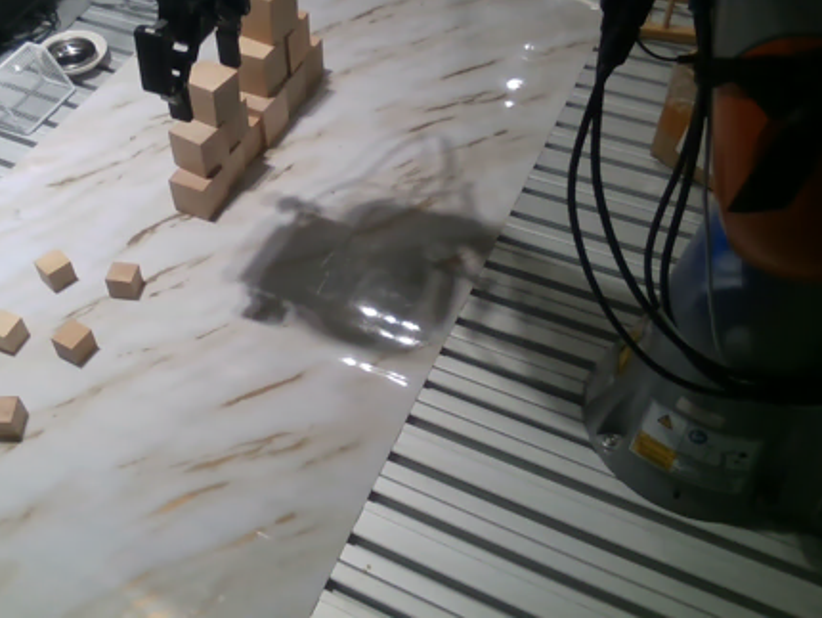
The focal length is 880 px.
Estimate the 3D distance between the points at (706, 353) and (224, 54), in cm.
51.3
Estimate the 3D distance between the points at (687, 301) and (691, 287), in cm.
1.1
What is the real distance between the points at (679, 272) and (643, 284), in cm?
4.5
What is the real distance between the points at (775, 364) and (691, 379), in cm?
6.1
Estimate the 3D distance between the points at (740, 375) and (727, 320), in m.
0.042
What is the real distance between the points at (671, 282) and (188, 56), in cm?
44.6
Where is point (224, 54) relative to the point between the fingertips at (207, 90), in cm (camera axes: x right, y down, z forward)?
1.5, -3.9, 1.7
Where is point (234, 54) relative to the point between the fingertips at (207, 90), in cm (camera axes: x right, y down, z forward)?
2.5, -3.8, 1.1
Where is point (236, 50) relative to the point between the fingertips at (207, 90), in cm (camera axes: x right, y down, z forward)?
2.7, -4.0, 0.6
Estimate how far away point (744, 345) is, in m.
0.654
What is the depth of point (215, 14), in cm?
79.2
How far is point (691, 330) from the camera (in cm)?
67.4
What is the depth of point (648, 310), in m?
0.712
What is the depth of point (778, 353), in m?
0.648
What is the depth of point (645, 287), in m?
0.727
